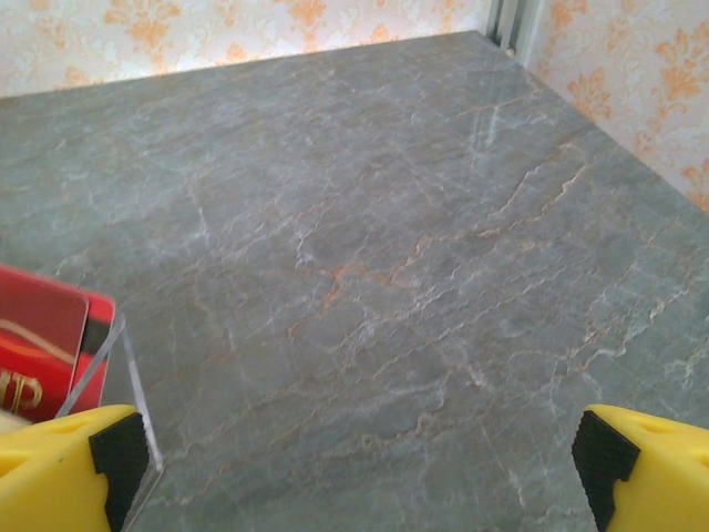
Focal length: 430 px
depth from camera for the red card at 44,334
Its depth is about 12.4 cm.
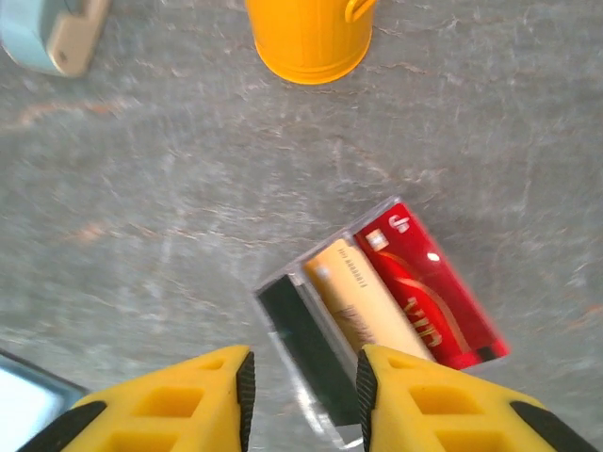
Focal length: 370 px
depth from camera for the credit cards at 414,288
Its depth is about 20.0 cm.
